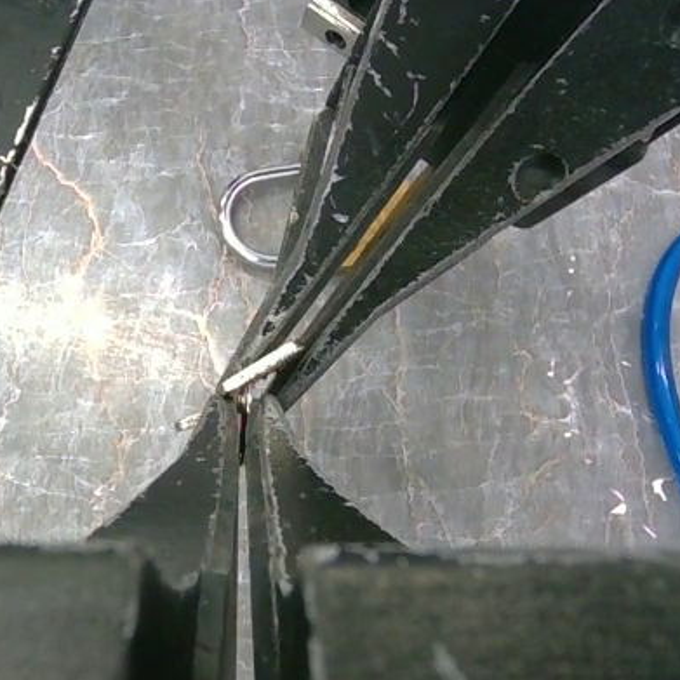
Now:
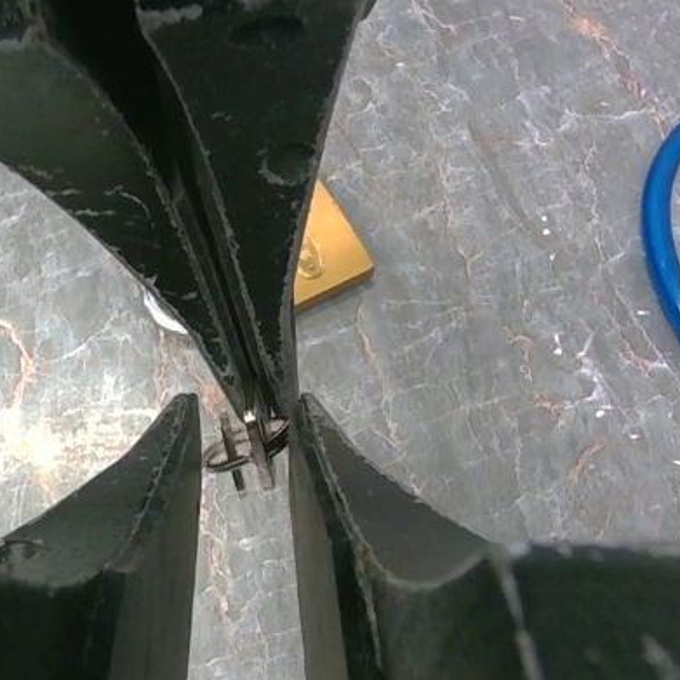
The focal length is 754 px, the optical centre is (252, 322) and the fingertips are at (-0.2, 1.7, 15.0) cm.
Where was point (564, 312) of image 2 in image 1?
[565, 343]
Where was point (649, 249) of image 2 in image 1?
[648, 313]
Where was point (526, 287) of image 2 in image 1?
[540, 312]
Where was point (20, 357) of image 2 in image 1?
[92, 231]
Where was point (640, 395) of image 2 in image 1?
[603, 430]
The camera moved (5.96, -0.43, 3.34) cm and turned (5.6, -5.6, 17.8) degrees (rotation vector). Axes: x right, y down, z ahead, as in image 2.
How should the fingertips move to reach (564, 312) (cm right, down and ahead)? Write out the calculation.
Same point in image 1: (565, 343)
Lens distortion: small
With the camera's turn undone = (565, 343) rotated by (-5.6, 5.6, -17.8) degrees = (657, 305)
Parallax in x = 657 - 564 = 93 px
Pixels from centre = 657 - 252 = 405 px
Depth = (focal length · move right - pixels from centre · move ahead) / parallax = (754 · 5.96 - 405 · 3.34) / 93 = (4493.84 - 1352.7) / 93 = 3141.14 / 93 = 33.8 cm
Right of the camera = (x - centre x) · depth / focal length = (564 - 252) · 33.8 / 754 = 14.0 cm
Down from the camera = (y - centre y) · depth / focal length = (312 - 322) · 33.8 / 754 = -0.4 cm
From the fingertips = (right, down, depth) - fingertips = (14.0, -0.4, 33.8) - (-0.2, 1.7, 15.0) = (14.2, -2.1, 18.8) cm
If I closed now, would that point be between the fingertips? no
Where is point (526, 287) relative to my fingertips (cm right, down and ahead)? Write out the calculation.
Same point in image 1: (540, 312)
Lens distortion: small
With the camera's turn undone = (540, 312) rotated by (-5.6, 5.6, -17.8) degrees = (620, 283)
Parallax in x = 620 - 526 = 94 px
Pixels from centre = 620 - 252 = 368 px
Depth = (focal length · move right - pixels from centre · move ahead) / parallax = (754 · 5.96 - 368 · 3.34) / 94 = (4493.84 - 1229.12) / 94 = 3264.72 / 94 = 34.7 cm
Right of the camera = (x - centre x) · depth / focal length = (526 - 252) · 34.7 / 754 = 12.6 cm
Down from the camera = (y - centre y) · depth / focal length = (287 - 322) · 34.7 / 754 = -1.6 cm
From the fingertips = (right, down, depth) - fingertips = (12.6, -1.6, 34.7) - (-0.2, 1.7, 15.0) = (12.8, -3.3, 19.7) cm
If I closed now, would that point be between the fingertips? no
